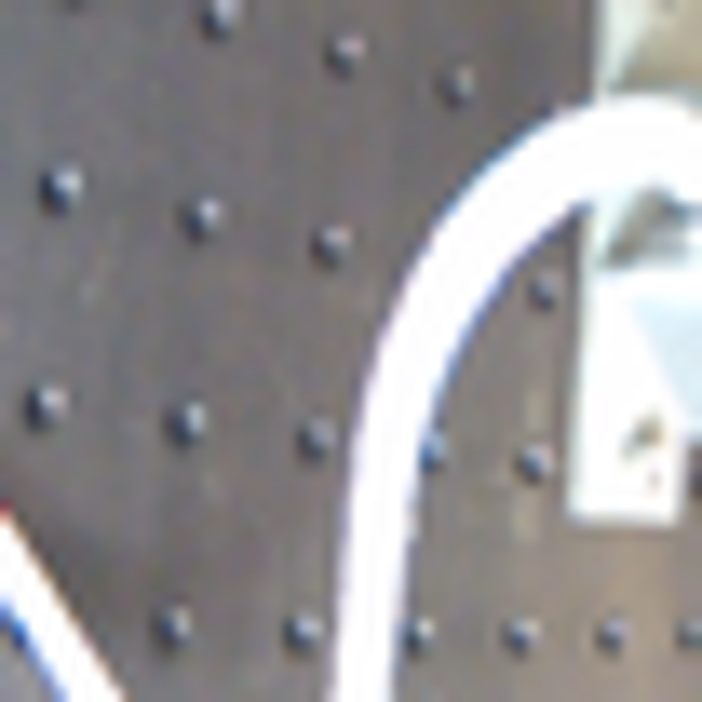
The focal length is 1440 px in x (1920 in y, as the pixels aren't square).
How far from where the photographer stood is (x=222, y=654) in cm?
22.7

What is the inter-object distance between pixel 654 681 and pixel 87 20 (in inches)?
6.01

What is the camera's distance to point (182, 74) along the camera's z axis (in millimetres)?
220

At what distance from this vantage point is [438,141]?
24.9 centimetres

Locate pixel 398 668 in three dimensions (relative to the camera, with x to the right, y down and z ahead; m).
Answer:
(0.008, 0.041, 0.247)

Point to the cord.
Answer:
(384, 492)

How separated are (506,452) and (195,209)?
0.230 feet

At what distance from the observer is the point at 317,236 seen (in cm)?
23.8

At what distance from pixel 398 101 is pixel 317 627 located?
0.068 meters

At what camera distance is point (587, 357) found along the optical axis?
0.880ft

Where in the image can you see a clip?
[627,222]

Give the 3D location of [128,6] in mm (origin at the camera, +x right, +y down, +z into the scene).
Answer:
(-34, -39, 215)

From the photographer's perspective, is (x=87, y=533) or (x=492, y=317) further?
(x=492, y=317)

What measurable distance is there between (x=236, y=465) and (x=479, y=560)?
0.173 feet

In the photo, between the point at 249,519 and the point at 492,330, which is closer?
the point at 249,519

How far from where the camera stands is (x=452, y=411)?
253mm

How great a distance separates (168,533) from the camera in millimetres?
222

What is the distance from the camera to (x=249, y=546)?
0.230 meters
